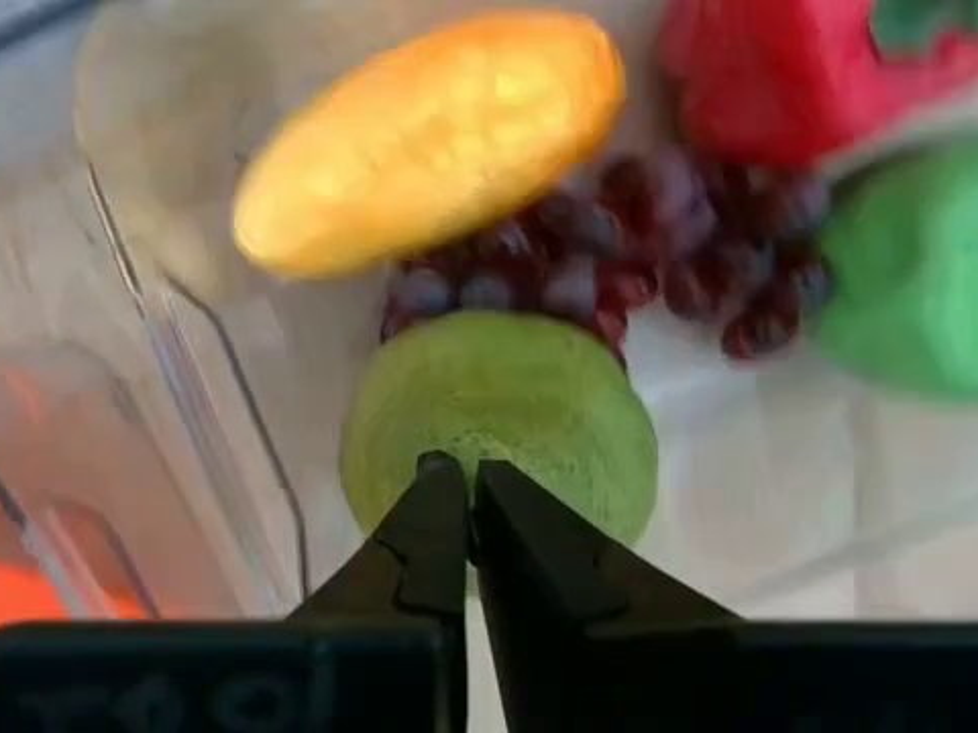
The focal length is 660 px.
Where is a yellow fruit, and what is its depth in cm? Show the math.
Pixel: (445, 133)
Opposite edges: (234, 223), (620, 60)
Apparent span = √((620 − 234)² + (223 − 60)²) = 419 px
Real span ≈ 10.4 cm
Distance = focal length × real span ÷ apparent span = 660 × 10.4 ÷ 419 = 16.4 cm
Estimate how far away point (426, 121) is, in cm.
15.4
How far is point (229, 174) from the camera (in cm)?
21.1
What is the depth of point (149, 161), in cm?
20.8
